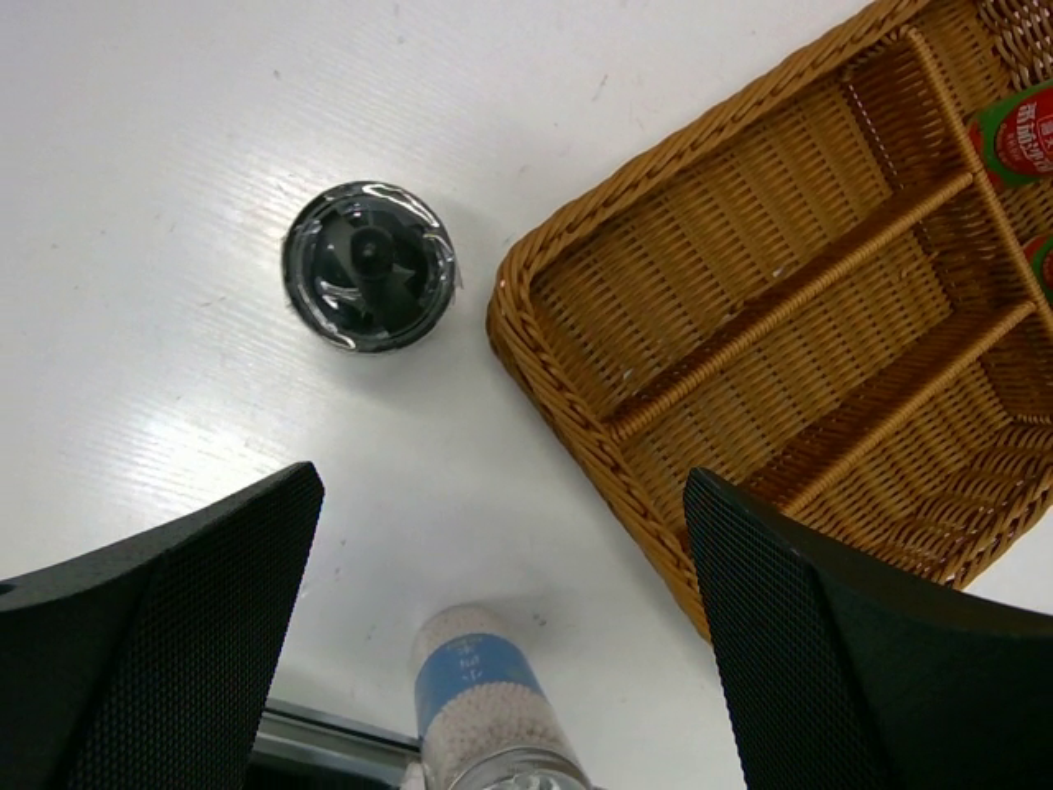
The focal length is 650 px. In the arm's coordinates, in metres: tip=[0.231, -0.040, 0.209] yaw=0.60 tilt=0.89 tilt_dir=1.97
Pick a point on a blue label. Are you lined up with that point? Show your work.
Blue label: at (477, 659)
Spot straight below the gripper: (427, 428)
Error right in the image ≈ 0.018 m
Error up in the image ≈ -0.101 m
Image right, in the arm's axes = (cos(yaw), sin(yaw)) = (cos(0.60), sin(0.60)) = (0.825, 0.565)
Image up, in the arm's axes = (-sin(yaw), cos(yaw)) = (-0.565, 0.825)
Move = error right · image right + error up · image up = 0.018 · (0.825, 0.565) + (-0.101) · (-0.565, 0.825) = (0.072, -0.073) m
Goal = tip + move = (0.231, -0.040) + (0.072, -0.073) = (0.303, -0.113) m
Length of the move = √(0.072² + (-0.073)²) = 0.103 m
Lined up (within 0.02 m)? 0.103 ≥ 0.02, so no
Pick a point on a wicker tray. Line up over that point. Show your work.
Wicker tray: at (795, 305)
Spot straight below the gripper: (427, 428)
Error right in the image ≈ 0.176 m
Error up in the image ≈ 0.064 m
Image right, in the arm's axes = (cos(yaw), sin(yaw)) = (cos(0.60), sin(0.60)) = (0.825, 0.565)
Image up, in the arm's axes = (-sin(yaw), cos(yaw)) = (-0.565, 0.825)
Move = error right · image right + error up · image up = 0.176 · (0.825, 0.565) + 0.064 · (-0.565, 0.825) = (0.109, 0.152) m
Goal = tip + move = (0.231, -0.040) + (0.109, 0.152) = (0.340, 0.112) m
Length of the move = √(0.109² + 0.152²) = 0.187 m
Lined up already (within 0.02 m)? 0.187 ≥ 0.02, so no
